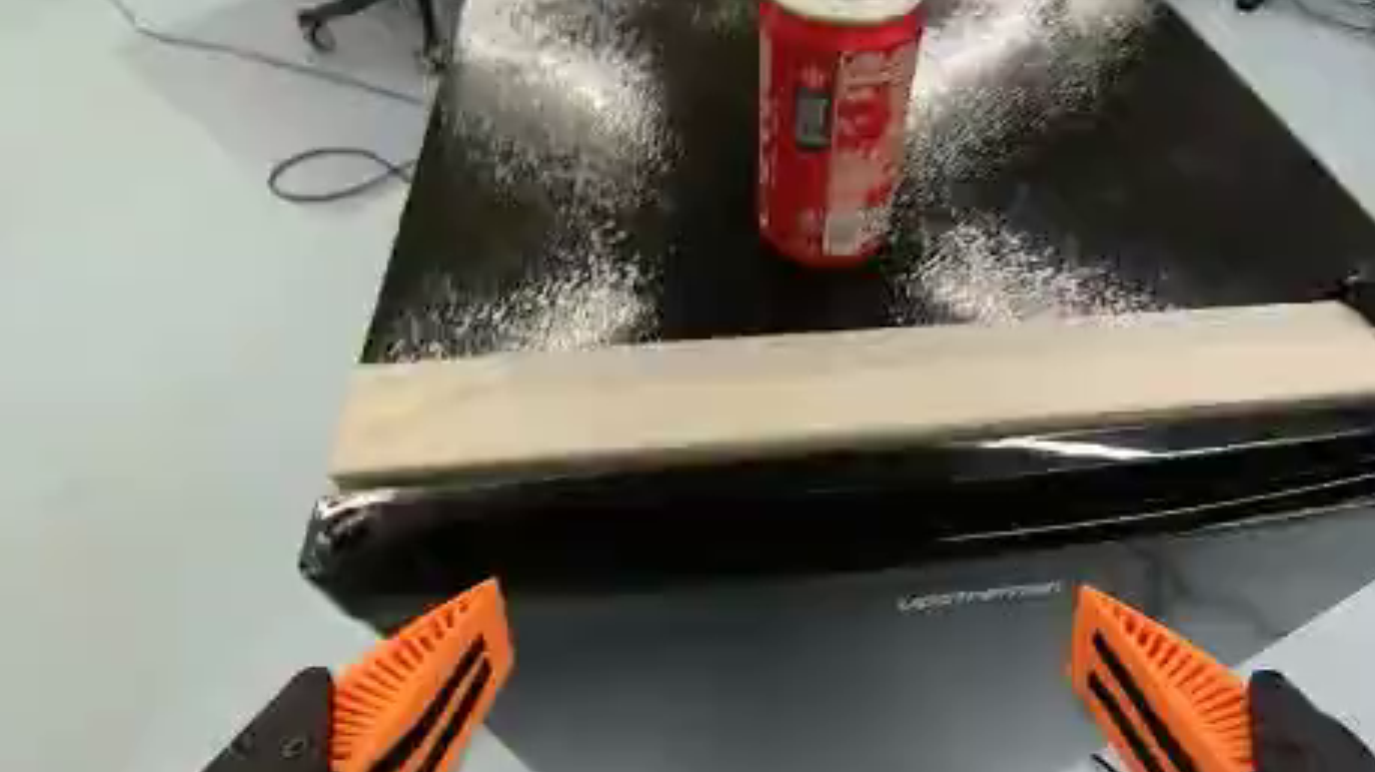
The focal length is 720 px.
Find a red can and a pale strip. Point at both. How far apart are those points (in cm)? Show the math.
Red can: pixel (842, 127), depth: about 25.8 cm
Pale strip: pixel (881, 392), depth: about 27.6 cm
Offset across the image: about 9.5 cm
Depth offset = 27.6 - 25.8 = 1.8 cm
Distance = sqrt(offset across the image^2 + depth offset^2) = sqrt(9.5^2 + 1.8^2) = 9.7 cm
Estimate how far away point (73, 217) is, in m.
1.486
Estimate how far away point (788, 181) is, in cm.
28.2
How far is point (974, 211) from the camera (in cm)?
35.1
